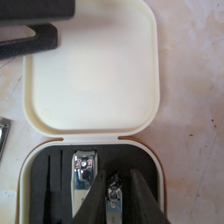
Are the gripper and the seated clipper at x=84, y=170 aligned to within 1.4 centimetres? No
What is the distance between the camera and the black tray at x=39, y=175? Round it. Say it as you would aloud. Eleven centimetres
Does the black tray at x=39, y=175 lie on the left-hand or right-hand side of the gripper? Left
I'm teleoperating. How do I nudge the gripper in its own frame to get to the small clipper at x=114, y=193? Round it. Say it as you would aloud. Left zero centimetres / down one centimetre / back zero centimetres
